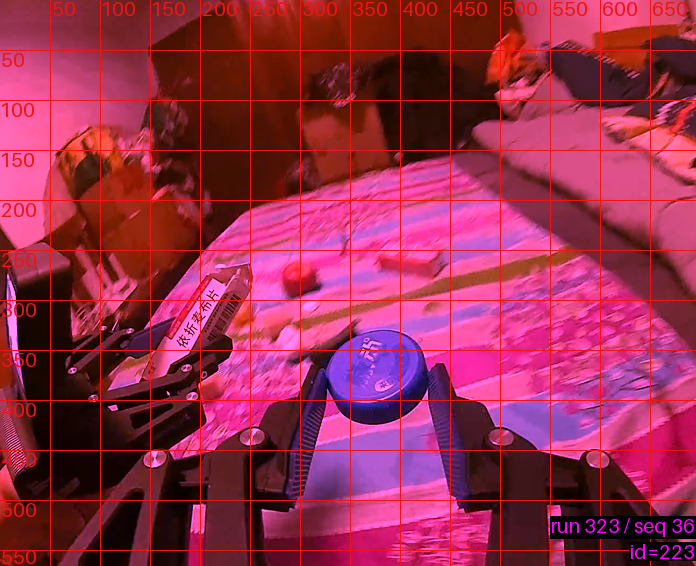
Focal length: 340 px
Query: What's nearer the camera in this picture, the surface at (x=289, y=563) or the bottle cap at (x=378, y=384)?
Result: The bottle cap at (x=378, y=384).
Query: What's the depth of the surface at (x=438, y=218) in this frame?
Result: 83.4cm.
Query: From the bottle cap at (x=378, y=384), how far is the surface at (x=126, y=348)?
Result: 18.8cm.
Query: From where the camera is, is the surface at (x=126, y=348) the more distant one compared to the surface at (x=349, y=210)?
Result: No.
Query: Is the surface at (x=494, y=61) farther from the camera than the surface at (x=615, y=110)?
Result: Yes.
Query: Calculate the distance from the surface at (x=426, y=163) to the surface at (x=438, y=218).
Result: 64.9cm.
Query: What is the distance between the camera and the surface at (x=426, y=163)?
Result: 136.5cm.
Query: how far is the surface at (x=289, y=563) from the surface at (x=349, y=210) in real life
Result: 99.4cm.
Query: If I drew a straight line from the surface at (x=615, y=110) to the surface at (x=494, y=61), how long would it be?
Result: 105.1cm.
